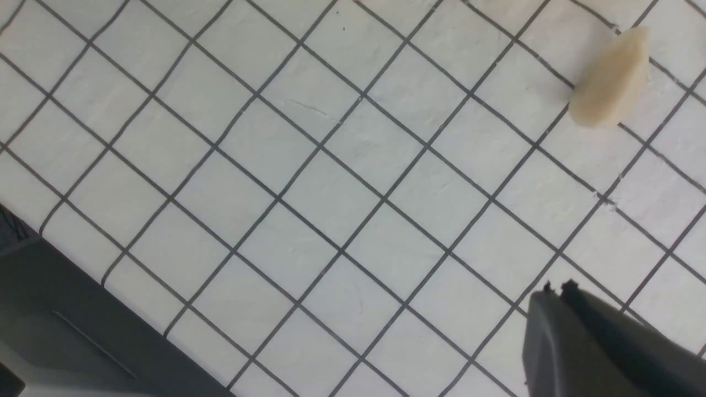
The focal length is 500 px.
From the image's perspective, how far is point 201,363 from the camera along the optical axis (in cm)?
29.1

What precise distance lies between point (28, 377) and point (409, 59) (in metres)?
0.306

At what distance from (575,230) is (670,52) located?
0.383 feet

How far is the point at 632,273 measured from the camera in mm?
285

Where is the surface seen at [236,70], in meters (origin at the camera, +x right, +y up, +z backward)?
(-0.075, 0.081, -0.295)

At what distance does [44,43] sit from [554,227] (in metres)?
0.318

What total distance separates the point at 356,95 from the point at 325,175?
51mm

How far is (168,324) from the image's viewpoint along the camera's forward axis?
0.957 feet

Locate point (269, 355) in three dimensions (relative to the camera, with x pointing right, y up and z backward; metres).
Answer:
(-0.054, -0.085, -0.289)

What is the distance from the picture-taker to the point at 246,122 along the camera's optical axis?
0.294 meters

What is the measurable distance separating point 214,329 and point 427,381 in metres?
0.126

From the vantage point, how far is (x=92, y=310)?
520 mm

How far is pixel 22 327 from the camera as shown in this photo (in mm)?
428

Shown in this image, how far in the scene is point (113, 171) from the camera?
29.5 cm

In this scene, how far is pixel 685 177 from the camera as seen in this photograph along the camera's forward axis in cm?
28.6

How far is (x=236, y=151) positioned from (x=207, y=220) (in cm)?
4.4

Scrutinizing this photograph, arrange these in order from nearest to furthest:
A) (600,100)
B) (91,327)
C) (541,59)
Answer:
1. (600,100)
2. (541,59)
3. (91,327)

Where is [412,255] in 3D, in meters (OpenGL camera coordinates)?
(0.028, -0.028, -0.288)

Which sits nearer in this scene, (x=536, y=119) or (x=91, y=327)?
(x=536, y=119)

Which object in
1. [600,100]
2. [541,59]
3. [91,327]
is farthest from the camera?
[91,327]

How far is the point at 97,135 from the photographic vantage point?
29.6 centimetres

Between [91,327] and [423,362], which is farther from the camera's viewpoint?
[91,327]
